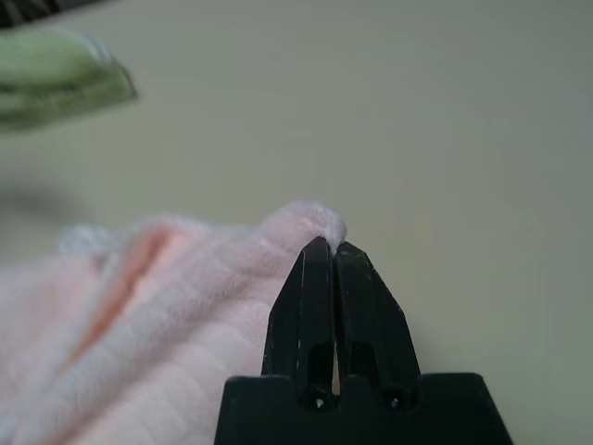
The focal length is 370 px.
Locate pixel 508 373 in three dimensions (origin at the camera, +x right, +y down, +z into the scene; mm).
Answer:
(121, 84, 202)

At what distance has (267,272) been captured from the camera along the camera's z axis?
0.172m

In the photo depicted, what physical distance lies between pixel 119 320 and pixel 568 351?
25.2 cm

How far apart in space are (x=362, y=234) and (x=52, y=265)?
0.205 m

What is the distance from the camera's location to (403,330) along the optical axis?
0.087 metres

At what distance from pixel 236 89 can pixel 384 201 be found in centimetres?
21.7

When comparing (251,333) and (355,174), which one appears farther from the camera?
(355,174)

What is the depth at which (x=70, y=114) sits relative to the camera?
1.222 feet

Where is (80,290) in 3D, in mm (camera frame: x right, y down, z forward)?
(-123, 39, 211)

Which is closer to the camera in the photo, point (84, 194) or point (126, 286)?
point (126, 286)

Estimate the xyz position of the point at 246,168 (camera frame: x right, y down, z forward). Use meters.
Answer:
(-0.038, -0.047, 0.315)

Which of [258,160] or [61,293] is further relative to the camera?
[258,160]

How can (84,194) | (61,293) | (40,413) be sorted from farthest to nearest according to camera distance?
1. (84,194)
2. (61,293)
3. (40,413)

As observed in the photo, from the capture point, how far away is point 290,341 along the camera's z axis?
0.086m

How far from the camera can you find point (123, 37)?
0.494 m

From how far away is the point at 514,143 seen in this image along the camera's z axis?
337 mm

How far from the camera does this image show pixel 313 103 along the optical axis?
38.3 centimetres

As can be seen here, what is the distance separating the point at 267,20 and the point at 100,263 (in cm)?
44.9

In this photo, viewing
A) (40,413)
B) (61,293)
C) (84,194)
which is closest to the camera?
(40,413)

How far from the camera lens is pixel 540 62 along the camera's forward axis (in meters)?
0.440

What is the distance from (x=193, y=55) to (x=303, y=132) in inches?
8.42

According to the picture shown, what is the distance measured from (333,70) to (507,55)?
0.225 metres

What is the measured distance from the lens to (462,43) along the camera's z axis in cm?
47.7
